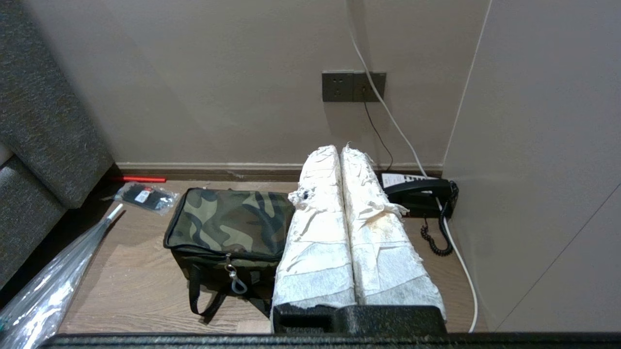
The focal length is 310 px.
Checking the surface at 528,128 against the surface at 233,34, the farther from the camera turns out to be the surface at 233,34.
The distance from the surface at 182,58 to the surface at 528,128 is 0.835 meters.
Taking depth into account, the surface at 596,291 and the surface at 594,250 are 0.055 meters apart.
The photo places the surface at 594,250 at a depth of 0.422 meters.
Looking at the surface at 60,185 and the surface at 596,291, the camera sits closer to the surface at 596,291.
